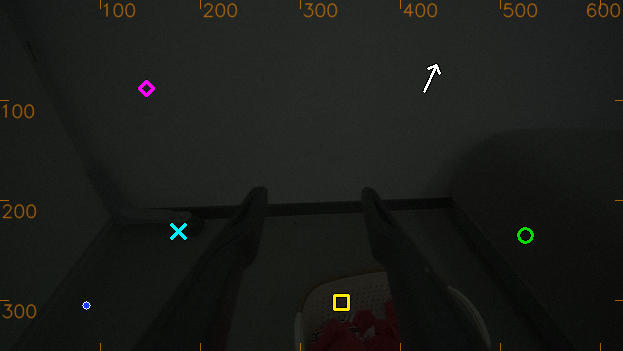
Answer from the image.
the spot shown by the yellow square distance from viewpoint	48.4 cm
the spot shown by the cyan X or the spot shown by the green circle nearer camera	the spot shown by the green circle
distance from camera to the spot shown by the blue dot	50.5 cm
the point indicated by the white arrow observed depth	54.0 cm
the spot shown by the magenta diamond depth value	50.6 cm
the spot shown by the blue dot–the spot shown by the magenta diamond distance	51.2 cm
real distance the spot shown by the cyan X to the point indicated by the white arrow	82.1 cm
